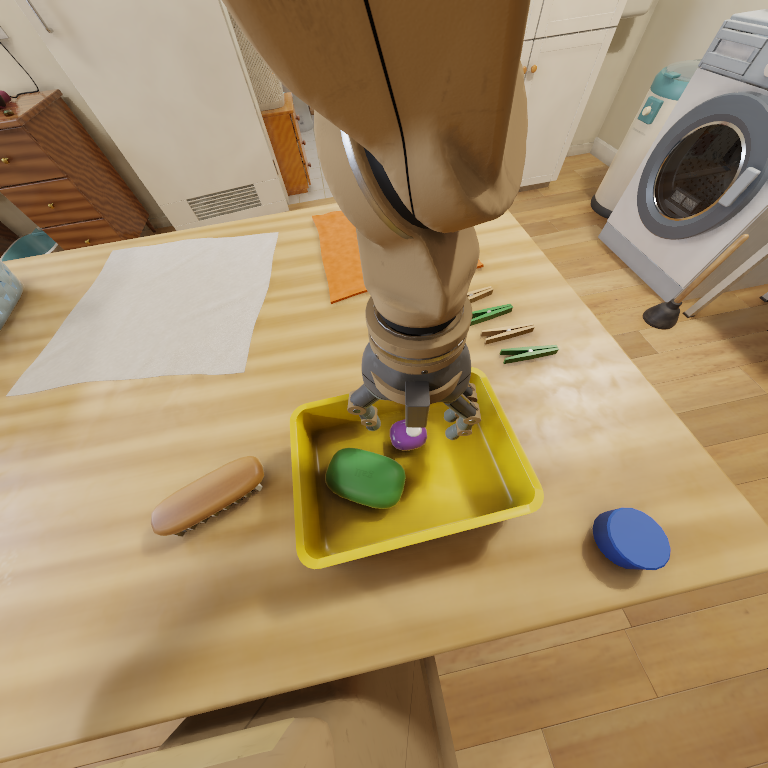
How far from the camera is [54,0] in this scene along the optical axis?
1.217 meters

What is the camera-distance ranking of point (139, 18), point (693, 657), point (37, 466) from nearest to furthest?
point (37, 466) < point (693, 657) < point (139, 18)

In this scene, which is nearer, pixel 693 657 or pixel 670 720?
pixel 670 720

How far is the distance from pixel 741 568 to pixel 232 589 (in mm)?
455

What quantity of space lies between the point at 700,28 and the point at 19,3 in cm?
328.3

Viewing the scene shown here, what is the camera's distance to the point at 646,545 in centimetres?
24.1

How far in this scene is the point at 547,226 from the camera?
1853mm

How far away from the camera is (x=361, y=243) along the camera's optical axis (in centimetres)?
12.2

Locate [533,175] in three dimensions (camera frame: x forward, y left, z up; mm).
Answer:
(1967, -1030, 1437)

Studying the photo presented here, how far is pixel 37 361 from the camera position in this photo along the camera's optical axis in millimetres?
436

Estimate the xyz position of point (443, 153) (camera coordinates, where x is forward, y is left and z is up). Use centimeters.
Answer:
(7.1, -1.5, 5.7)

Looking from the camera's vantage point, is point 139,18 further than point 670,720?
Yes

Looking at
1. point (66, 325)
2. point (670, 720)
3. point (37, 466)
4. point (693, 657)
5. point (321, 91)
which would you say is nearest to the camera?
point (321, 91)

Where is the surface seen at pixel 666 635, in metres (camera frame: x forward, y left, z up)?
(0.811, -0.803, -0.715)

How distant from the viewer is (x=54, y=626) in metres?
0.262

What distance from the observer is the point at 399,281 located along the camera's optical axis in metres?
0.126

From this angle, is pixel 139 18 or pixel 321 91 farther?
pixel 139 18

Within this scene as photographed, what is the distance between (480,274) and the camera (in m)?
0.471

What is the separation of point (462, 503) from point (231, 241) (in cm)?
62.8

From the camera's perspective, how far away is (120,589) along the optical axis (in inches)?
10.77

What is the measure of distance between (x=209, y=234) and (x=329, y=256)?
28.6cm

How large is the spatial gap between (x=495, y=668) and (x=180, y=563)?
958mm

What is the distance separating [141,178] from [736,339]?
3303 mm
